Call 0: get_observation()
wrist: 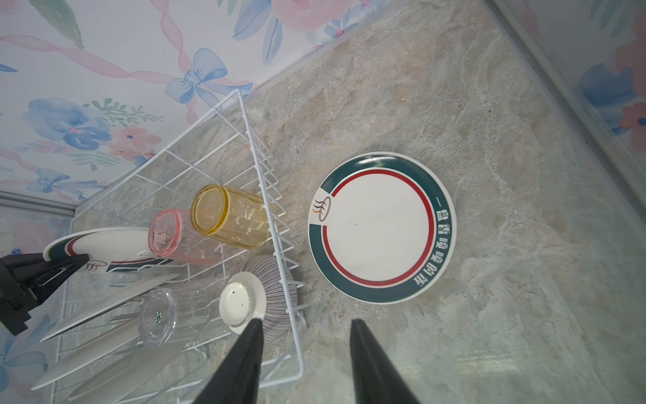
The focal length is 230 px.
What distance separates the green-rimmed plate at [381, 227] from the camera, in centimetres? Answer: 28.9
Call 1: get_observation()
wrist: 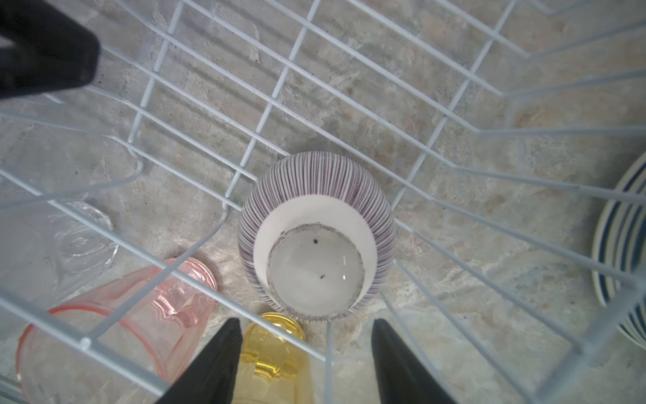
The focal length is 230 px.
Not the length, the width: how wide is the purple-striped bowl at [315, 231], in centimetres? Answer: 8.9
